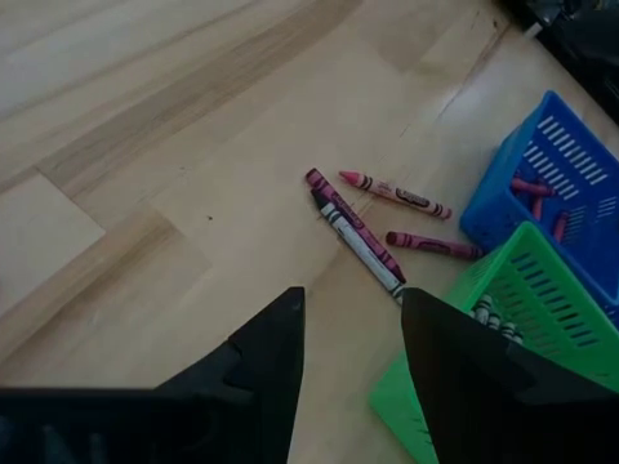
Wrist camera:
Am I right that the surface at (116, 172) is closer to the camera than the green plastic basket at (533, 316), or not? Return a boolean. true
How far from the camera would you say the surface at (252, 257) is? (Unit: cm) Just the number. 22.7
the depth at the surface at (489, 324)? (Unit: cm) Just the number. 27.1
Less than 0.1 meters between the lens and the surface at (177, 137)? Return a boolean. false
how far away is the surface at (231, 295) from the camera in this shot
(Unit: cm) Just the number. 21.4
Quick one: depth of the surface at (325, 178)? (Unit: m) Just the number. 0.272
